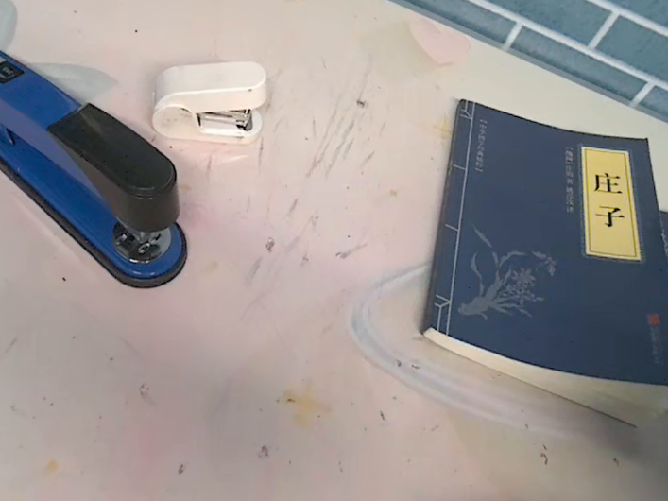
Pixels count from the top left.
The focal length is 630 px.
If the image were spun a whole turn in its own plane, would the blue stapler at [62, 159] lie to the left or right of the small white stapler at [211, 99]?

left

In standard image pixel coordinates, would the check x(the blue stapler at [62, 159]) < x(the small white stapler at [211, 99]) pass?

yes

